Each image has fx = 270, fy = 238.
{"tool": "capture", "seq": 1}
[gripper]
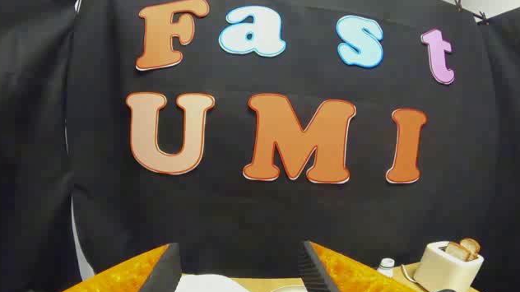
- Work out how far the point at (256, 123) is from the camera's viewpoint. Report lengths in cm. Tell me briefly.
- Maybe 86.0 centimeters.
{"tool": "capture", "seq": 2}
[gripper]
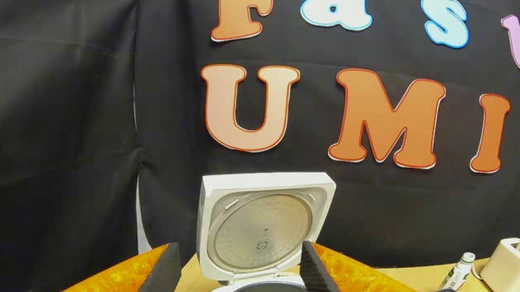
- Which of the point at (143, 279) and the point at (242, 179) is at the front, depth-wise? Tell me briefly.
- The point at (143, 279).
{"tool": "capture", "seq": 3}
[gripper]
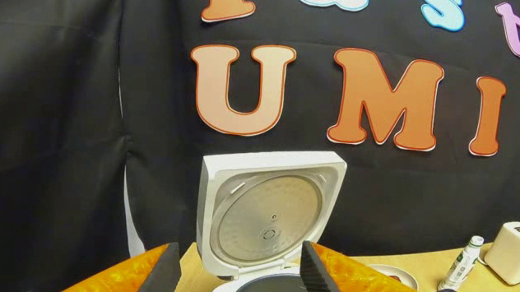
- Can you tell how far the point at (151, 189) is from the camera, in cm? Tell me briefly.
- It's roughly 90.7 centimeters from the lens.
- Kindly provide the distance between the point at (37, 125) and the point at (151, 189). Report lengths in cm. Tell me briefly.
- Straight line: 50.1 centimeters.
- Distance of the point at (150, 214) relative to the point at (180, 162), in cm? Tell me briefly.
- About 27.1 centimeters, straight-line.
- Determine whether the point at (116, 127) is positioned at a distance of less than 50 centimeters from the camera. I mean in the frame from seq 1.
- No
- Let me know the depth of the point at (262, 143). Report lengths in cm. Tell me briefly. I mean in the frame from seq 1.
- 85.3 centimeters.
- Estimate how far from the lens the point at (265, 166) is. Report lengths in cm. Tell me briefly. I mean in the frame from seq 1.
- Its depth is about 85.6 centimeters.
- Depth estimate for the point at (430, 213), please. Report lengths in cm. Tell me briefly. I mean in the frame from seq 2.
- It's roughly 73.8 centimeters from the lens.
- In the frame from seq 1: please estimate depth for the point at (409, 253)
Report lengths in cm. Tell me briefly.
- It's 87.7 centimeters away.
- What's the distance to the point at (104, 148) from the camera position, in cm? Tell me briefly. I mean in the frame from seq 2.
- It's roughly 78.2 centimeters from the lens.
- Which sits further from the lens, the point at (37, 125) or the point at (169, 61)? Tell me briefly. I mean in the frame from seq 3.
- The point at (169, 61) lies farther out.
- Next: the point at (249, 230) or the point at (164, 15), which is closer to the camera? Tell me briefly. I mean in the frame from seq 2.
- Should be the point at (249, 230).
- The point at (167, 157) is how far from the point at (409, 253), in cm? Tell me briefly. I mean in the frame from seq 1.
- Roughly 104.3 centimeters.
